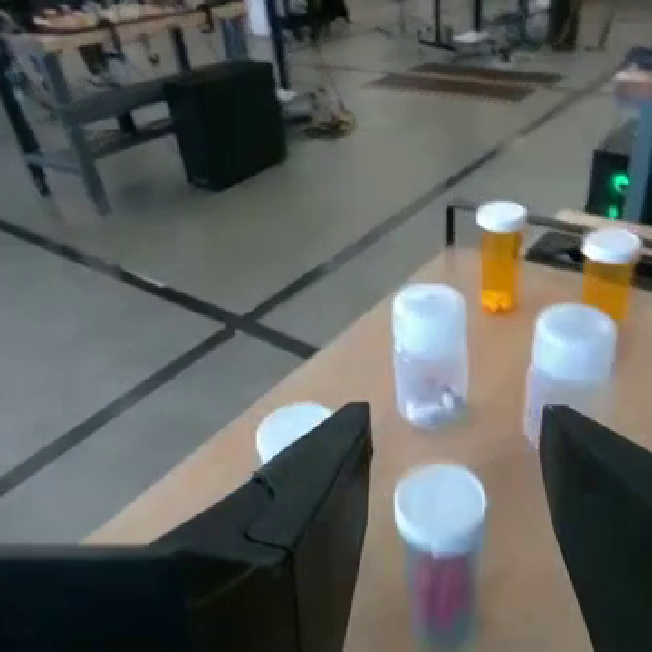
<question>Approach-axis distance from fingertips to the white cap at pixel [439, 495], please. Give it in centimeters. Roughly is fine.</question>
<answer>The approach depth from the fingertips to the white cap at pixel [439, 495] is about 5 centimeters.</answer>
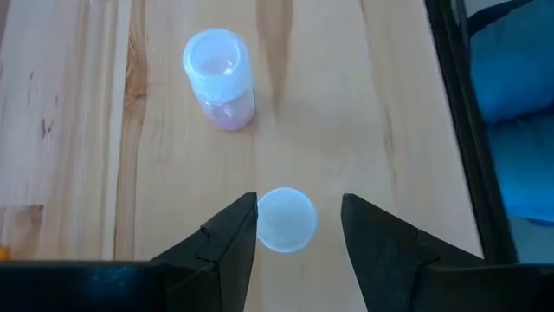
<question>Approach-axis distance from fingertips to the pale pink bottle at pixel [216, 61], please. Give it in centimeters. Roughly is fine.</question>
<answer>The approach depth from the fingertips to the pale pink bottle at pixel [216, 61] is about 5 centimeters.</answer>
